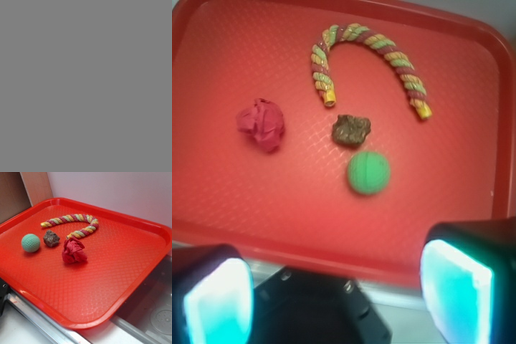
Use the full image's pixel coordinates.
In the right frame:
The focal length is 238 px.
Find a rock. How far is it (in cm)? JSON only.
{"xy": [351, 131], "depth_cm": 22.0}
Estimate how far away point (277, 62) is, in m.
0.25
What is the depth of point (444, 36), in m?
0.27
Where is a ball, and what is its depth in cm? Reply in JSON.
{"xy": [369, 172], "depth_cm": 20.6}
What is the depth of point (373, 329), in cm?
21.1
